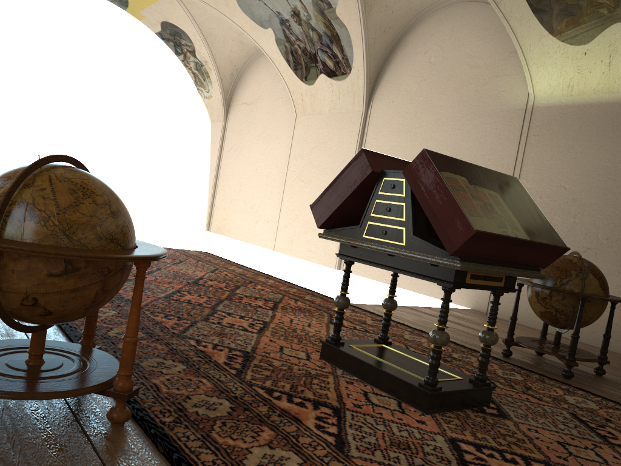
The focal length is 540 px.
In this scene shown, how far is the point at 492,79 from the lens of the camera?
36.1 feet

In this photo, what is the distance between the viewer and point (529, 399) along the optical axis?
192 inches

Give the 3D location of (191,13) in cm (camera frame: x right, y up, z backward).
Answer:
(-376, 731, -1704)

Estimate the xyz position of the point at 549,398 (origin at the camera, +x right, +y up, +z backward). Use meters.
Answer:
(2.22, -1.44, -5.01)

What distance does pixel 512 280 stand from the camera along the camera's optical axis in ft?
14.4

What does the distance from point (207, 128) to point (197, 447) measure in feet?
64.0

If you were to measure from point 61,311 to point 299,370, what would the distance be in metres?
2.24

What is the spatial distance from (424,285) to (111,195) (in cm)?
965

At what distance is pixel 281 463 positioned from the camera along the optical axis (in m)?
2.84

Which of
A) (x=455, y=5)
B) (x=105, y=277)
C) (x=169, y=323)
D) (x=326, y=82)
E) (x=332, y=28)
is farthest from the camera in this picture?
(x=326, y=82)

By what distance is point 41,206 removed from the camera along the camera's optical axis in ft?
8.76

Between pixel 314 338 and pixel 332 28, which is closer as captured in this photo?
pixel 314 338

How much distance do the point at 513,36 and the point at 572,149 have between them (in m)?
2.41

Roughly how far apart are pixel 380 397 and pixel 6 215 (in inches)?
115

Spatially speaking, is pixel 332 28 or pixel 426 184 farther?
pixel 332 28

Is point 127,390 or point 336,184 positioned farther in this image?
point 336,184

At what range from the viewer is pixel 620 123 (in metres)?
8.83

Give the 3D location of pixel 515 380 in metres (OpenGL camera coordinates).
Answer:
(2.09, -1.39, -5.47)

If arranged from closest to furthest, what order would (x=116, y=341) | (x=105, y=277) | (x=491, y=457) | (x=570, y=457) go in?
(x=105, y=277)
(x=491, y=457)
(x=570, y=457)
(x=116, y=341)

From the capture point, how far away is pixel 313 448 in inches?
122

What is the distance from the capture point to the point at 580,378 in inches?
245

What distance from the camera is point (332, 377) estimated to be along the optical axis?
14.9 ft

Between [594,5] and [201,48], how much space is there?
1325 cm
